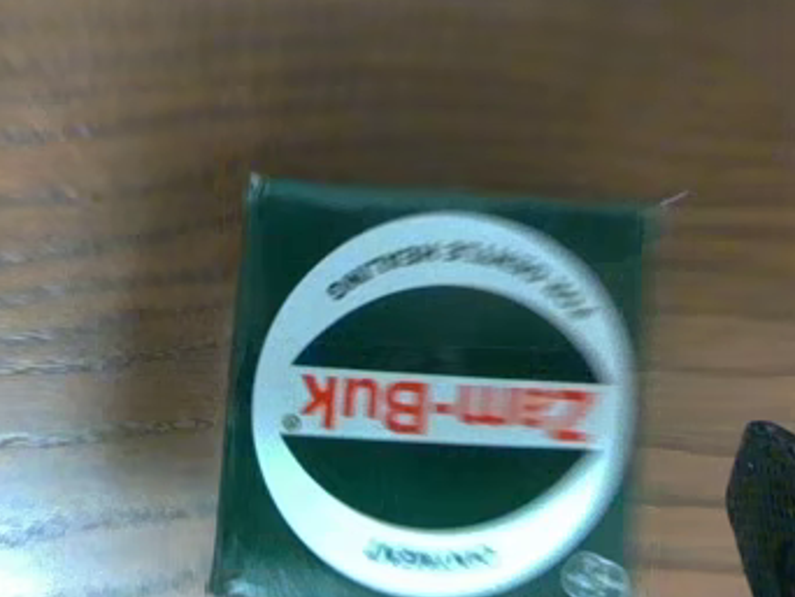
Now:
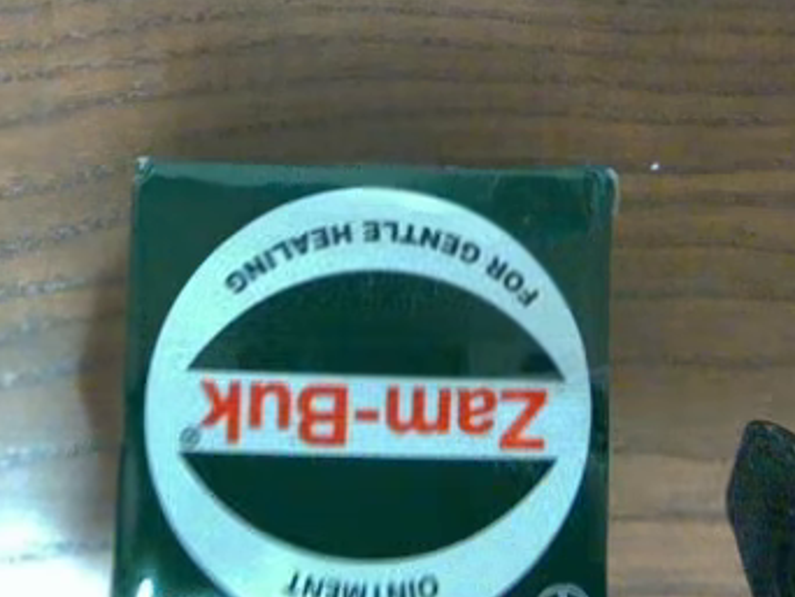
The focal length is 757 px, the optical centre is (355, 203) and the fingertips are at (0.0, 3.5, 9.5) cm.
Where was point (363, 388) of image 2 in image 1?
[440, 385]
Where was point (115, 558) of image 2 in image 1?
[217, 524]
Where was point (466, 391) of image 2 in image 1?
[526, 390]
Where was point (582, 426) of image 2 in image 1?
[621, 422]
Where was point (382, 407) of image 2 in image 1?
[455, 402]
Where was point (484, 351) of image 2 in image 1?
[543, 358]
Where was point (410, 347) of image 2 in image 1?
[480, 351]
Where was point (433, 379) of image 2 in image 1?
[499, 380]
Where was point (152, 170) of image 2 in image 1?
[265, 189]
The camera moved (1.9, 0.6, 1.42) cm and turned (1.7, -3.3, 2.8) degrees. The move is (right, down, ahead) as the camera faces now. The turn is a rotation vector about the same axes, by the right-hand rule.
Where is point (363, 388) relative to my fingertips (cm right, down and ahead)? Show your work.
Same point in image 1: (440, 385)
Lens distortion: small
With the camera's turn undone = (440, 385) rotated by (-1.7, 3.3, -2.8) degrees = (495, 405)
Shift in x = 495 - 363 = 132 px
Pixels from centre = 495 - 355 = 140 px
Depth = (focal length * move right - pixels from centre * move ahead) / shift = (757 * 1.9 - 140 * 1.42) / 132 = (1438.3 - 198.8) / 132 = 1239.5 / 132 = 9.4 cm
Right of the camera = (x - centre x) * depth / focal length = (363 - 355) * 9.4 / 757 = 0.1 cm
Down from the camera = (y - centre y) * depth / focal length = (388 - 203) * 9.4 / 757 = 2.3 cm
From the fingertips = (right, down, depth) - fingertips = (0.1, 2.3, 9.4) - (0.0, 3.5, 9.5) = (0.1, -1.2, -0.1) cm
If I closed now, would that point be between the fingertips? maybe
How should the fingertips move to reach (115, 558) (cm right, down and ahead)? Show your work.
Same point in image 1: (217, 524)
Lens distortion: small
With the camera's turn undone = (217, 524) rotated by (-1.7, 3.3, -2.8) degrees = (277, 553)
Shift in x = 277 - 115 = 162 px
Pixels from centre = 277 - 355 = -78 px
Depth = (focal length * move right - pixels from centre * move ahead) / shift = (757 * 1.9 - (-78) * 1.42) / 162 = (1438.3 - (-110.76)) / 162 = 1549.06 / 162 = 9.6 cm
Right of the camera = (x - centre x) * depth / focal length = (115 - 355) * 9.6 / 757 = -3.0 cm
Down from the camera = (y - centre y) * depth / focal length = (558 - 203) * 9.6 / 757 = 4.5 cm
From the fingertips = (right, down, depth) - fingertips = (-3.0, 4.5, 9.6) - (0.0, 3.5, 9.5) = (-3.0, 1.0, 0.1) cm
If I closed now, would that point be between the fingertips? maybe
